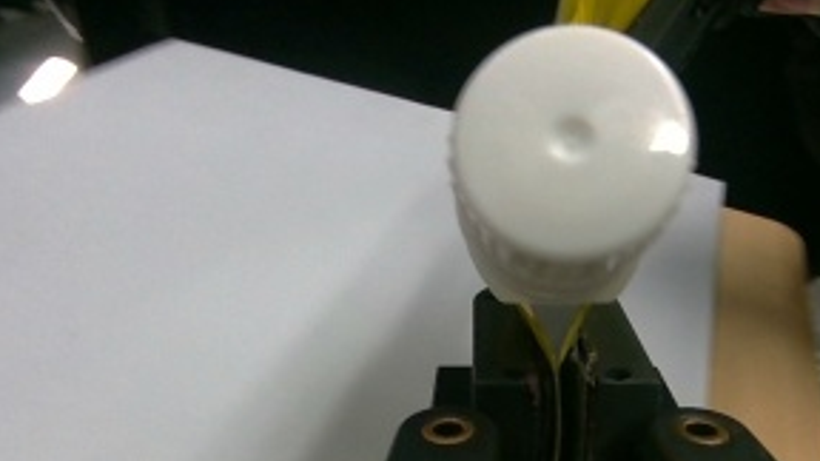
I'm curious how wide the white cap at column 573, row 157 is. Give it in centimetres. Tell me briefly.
To fit around the white cap at column 573, row 157, the fingers should spread 2.5 cm.
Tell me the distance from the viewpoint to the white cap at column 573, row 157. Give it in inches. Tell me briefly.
The camera is separated from the white cap at column 573, row 157 by 2.5 in.
